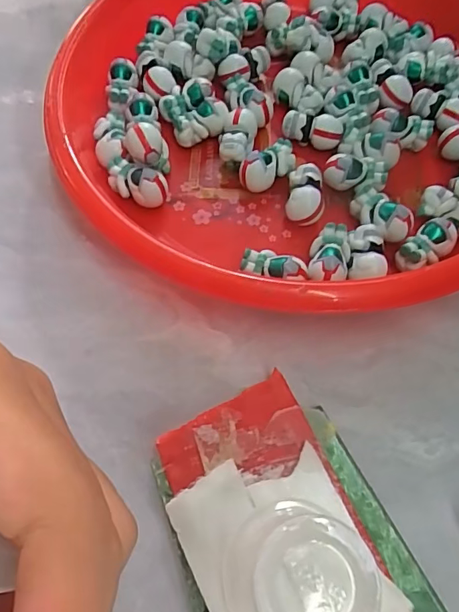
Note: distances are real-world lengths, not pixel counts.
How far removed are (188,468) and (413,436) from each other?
0.241 feet

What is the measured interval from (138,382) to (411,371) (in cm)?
9.5

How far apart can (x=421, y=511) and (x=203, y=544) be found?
0.07 metres

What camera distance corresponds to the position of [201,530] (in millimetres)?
133

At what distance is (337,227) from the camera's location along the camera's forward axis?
0.556 ft

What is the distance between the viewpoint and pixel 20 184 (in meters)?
0.19

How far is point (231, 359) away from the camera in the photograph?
164 mm

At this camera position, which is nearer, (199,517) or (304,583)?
(304,583)

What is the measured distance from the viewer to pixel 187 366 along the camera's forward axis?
0.16 meters

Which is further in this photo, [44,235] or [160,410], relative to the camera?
[44,235]

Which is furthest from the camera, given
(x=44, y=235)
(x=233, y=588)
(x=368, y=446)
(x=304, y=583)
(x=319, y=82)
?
(x=319, y=82)

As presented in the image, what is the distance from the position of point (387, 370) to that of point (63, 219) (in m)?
0.13

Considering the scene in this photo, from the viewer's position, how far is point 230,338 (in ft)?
0.55

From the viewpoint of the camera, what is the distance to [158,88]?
0.657ft

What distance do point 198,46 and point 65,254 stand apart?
10.7cm

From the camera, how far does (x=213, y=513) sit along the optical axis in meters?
0.14

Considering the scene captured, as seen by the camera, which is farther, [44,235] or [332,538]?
[44,235]

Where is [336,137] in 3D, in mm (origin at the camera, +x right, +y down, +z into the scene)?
(44, -69, 192)

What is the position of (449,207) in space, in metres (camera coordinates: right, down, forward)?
(0.083, -0.037, 0.177)

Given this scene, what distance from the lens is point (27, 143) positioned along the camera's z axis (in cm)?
19.7

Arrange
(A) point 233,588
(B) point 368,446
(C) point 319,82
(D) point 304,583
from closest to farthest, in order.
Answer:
(D) point 304,583 → (A) point 233,588 → (B) point 368,446 → (C) point 319,82

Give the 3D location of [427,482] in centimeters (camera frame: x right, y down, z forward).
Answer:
(6.2, 5.5, 14.8)

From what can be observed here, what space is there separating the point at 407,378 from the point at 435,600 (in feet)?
0.21
